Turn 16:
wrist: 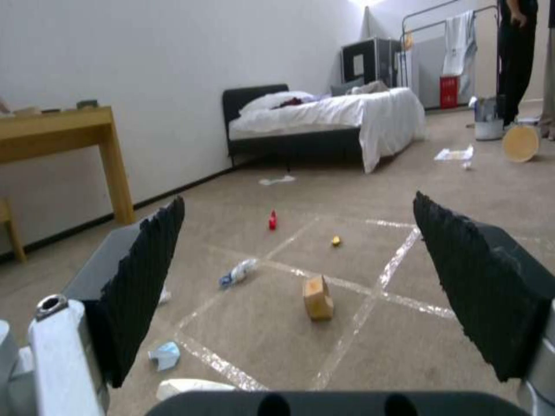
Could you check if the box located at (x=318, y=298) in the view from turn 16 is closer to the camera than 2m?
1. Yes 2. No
1

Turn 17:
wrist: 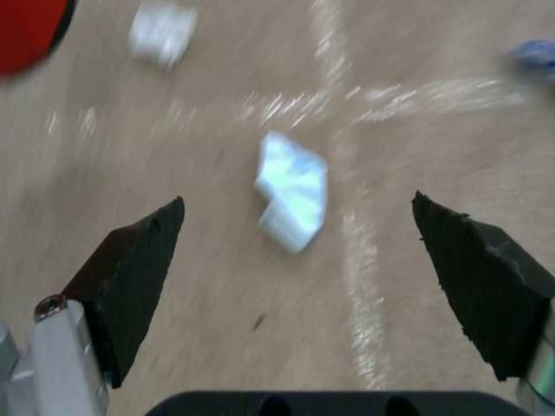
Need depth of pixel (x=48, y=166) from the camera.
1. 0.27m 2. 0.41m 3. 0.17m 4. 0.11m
2

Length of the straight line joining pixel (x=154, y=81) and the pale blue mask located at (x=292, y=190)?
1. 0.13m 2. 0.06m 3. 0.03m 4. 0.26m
4

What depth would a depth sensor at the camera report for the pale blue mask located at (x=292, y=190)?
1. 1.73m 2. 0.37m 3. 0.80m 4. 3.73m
2

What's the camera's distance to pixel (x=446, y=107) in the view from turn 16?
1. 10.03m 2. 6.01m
2

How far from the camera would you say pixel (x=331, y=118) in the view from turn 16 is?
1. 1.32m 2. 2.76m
2

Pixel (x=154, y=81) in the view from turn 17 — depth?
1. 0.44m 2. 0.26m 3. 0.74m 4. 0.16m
1

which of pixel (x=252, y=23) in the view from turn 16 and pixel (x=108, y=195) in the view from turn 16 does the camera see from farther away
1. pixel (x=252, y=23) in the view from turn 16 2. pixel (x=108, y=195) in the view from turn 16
1

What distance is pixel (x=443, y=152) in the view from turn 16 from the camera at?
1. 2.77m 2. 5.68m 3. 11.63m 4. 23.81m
1

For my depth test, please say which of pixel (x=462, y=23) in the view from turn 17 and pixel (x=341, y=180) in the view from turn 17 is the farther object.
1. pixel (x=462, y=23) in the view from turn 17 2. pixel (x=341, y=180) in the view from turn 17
1

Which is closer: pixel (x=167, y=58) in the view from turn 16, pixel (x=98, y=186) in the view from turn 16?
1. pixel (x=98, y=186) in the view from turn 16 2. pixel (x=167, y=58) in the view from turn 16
1

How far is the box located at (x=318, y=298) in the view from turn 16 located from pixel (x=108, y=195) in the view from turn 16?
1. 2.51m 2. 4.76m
1

